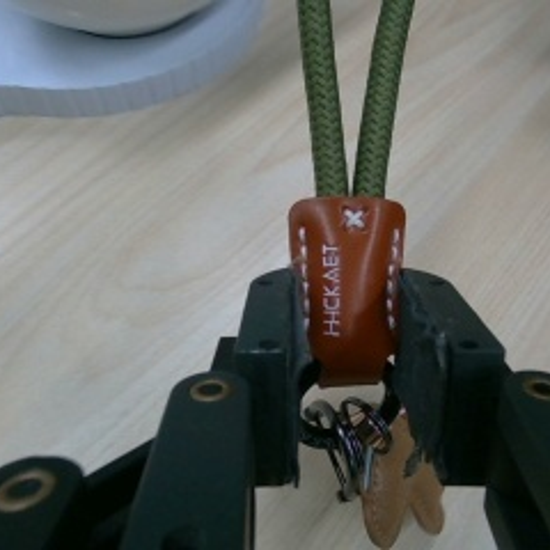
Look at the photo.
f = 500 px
### What would a ruler say the orange leather tag at (344, 228) is, lengthwise (cm)?
3.4 centimeters

### Confirm or deny: the orange leather tag at (344, 228) is wider than 4 centimeters.
No

